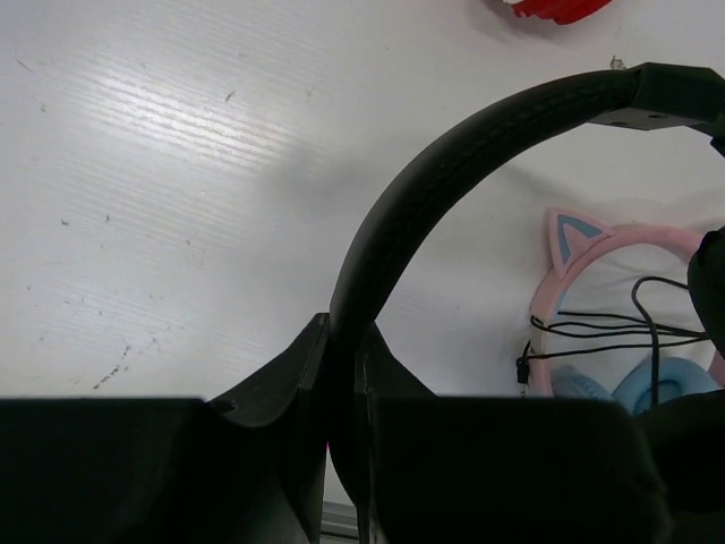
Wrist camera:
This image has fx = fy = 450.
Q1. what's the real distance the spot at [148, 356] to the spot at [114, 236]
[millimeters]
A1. Somewhere around 85 millimeters.

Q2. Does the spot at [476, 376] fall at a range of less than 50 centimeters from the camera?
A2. yes

